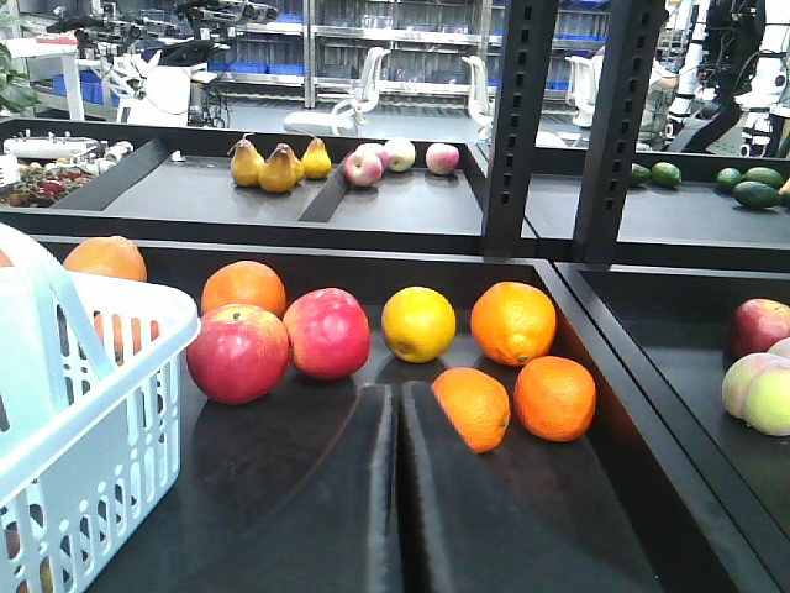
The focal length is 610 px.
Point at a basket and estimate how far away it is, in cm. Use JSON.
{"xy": [89, 420], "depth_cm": 32.6}
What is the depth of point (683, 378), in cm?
67.2
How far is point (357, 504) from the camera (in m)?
0.076
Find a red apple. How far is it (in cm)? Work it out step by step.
Position in the image: (363, 169)
Opposite edges: (350, 154), (376, 180)
Size in pixels = √((376 - 350)² + (180 - 154)²) = 37 px
Real size ≈ 7.7 cm
Distance from the camera = focal length × real size / size in pixels = 610 × 7.7 / 37 = 126.9 cm
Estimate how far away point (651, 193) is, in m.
1.393
